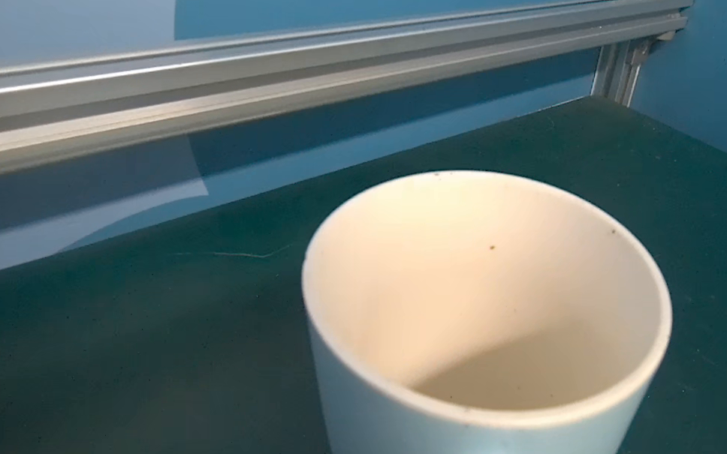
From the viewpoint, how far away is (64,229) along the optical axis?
296mm

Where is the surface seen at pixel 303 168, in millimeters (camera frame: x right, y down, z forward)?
(-35, -34, 352)

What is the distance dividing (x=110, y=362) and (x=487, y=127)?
0.302 m

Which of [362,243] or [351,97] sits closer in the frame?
[362,243]

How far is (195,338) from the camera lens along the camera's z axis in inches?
9.58

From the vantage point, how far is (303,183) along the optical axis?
0.349 metres

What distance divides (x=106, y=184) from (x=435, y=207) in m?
0.214

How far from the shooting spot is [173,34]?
0.946 feet

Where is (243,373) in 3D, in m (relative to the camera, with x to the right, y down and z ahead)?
(-0.047, 0.058, 0.225)

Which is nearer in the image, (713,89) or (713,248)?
(713,248)

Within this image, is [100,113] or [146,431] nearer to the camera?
[146,431]

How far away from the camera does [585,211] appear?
0.124 metres

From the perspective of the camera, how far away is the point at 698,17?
42.6cm

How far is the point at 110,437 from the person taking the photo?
20.7cm

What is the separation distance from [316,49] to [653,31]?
330 millimetres

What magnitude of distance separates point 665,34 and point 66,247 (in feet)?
1.617

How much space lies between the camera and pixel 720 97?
424mm

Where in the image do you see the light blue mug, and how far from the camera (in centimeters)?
(482, 437), 8.1 centimeters
